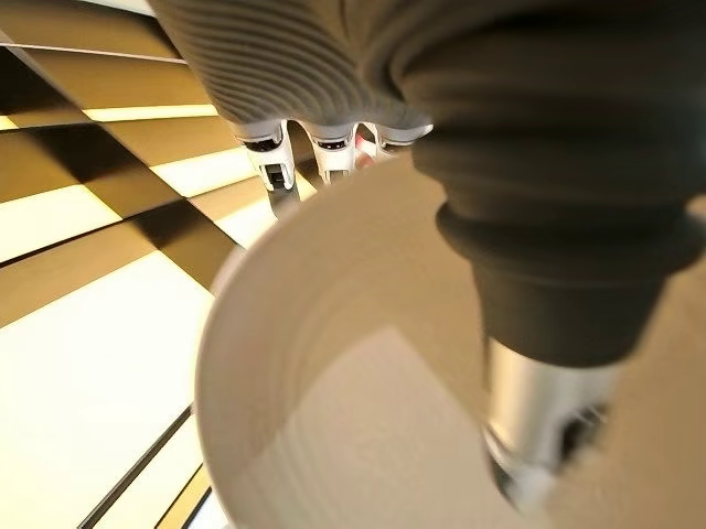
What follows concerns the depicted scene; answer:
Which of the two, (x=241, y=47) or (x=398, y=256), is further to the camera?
(x=398, y=256)

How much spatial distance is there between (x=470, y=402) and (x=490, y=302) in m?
0.080

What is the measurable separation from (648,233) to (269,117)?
0.322 feet

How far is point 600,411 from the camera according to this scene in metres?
0.080

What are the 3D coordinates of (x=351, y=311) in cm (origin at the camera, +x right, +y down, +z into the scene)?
(-0.4, 1.1, 13.8)

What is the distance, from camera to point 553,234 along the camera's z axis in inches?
2.25

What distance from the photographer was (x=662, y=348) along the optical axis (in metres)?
0.120

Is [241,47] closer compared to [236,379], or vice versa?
[241,47]

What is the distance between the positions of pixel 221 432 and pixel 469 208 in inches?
4.24

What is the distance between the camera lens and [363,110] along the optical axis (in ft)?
0.312

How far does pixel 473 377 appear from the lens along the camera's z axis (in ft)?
0.450

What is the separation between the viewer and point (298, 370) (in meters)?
0.135

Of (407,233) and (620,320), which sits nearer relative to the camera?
(620,320)

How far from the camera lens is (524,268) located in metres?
0.060

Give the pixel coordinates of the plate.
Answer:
(332, 398)

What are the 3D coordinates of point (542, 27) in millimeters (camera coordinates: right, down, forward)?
(22, -31, 42)

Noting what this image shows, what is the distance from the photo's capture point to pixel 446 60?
0.050 meters

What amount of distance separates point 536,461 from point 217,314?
0.099m
